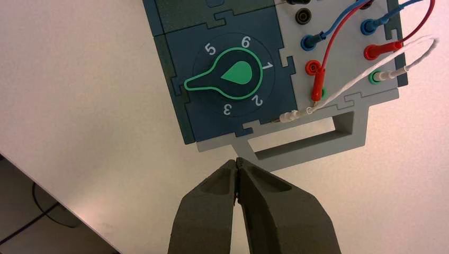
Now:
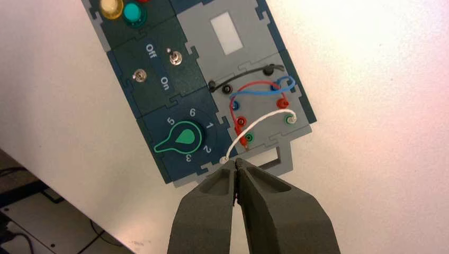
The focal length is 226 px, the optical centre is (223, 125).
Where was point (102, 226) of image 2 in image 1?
[59, 199]
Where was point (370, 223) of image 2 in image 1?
[399, 220]
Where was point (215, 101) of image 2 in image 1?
[282, 32]
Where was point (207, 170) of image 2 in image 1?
[251, 130]
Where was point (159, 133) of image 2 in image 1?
[189, 63]
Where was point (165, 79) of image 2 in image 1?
out of view
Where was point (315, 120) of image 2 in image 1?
[406, 83]
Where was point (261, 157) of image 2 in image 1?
[296, 130]
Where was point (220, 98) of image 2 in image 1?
[290, 28]
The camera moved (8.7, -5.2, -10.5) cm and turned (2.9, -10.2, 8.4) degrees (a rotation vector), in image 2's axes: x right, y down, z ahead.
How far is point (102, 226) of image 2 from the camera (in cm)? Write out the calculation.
Match in image 1: (59, 199)
Lens distortion: small
Without the rotation = (59, 199) rotated by (-2.9, 10.2, -8.4) degrees = (123, 223)
Parallax in x = 123 - 102 = 21 px
Pixels from centre = 123 - 223 = -100 px
Depth = (focal length * move right - pixels from centre * move ahead) / parallax = (226 * 8.7 - (-100) * (-10.5)) / 21 = (1966.2 - 1050) / 21 = 916.2 / 21 = 43.6 cm
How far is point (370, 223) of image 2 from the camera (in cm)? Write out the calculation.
Match in image 1: (399, 220)
Lens distortion: small
Without the rotation = (399, 220) rotated by (-2.9, 10.2, -8.4) degrees = (497, 217)
Parallax in x = 497 - 370 = 127 px
Pixels from centre = 497 - 223 = 274 px
Depth = (focal length * move right - pixels from centre * move ahead) / parallax = (226 * 8.7 - 274 * (-10.5)) / 127 = (1966.2 - (-2877)) / 127 = 4843.2 / 127 = 38.1 cm
